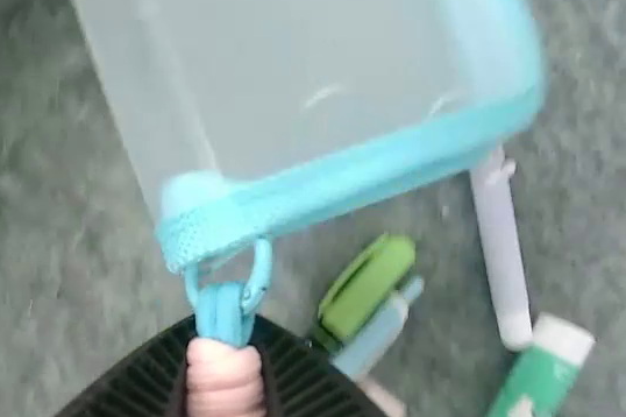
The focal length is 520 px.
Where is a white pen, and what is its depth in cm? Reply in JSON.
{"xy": [498, 256], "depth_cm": 19.4}
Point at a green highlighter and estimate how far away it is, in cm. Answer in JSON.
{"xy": [364, 280], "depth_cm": 18.6}
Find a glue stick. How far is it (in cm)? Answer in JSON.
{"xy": [521, 414], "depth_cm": 19.0}
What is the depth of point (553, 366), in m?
0.189
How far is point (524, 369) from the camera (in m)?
0.193
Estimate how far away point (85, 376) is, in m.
0.187
